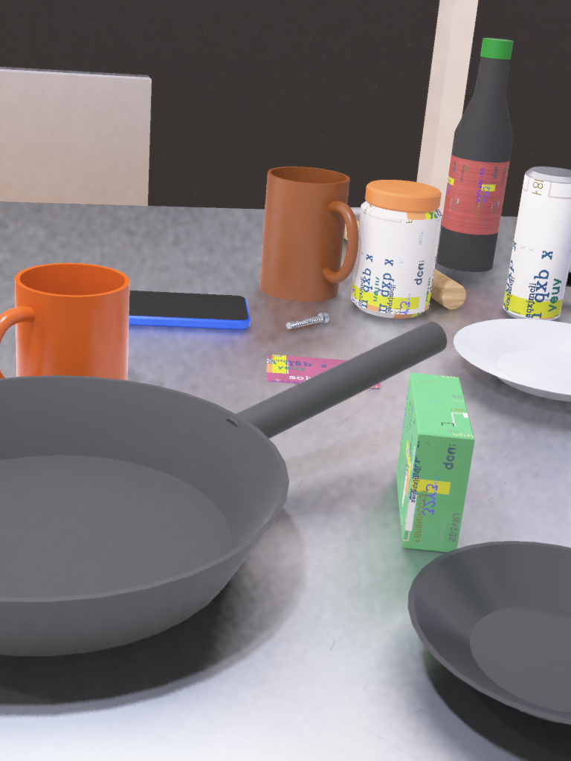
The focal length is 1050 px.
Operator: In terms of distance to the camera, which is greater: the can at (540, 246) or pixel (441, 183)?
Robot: Pixel (441, 183) is further away.
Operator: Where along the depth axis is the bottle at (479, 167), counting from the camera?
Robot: Maybe 1.059 m.
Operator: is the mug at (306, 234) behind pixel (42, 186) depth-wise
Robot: no
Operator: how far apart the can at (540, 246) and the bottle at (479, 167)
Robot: I get 0.165 m.
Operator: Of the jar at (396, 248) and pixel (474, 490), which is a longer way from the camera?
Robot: The jar at (396, 248) is deeper.
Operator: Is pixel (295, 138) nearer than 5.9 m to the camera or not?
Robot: yes
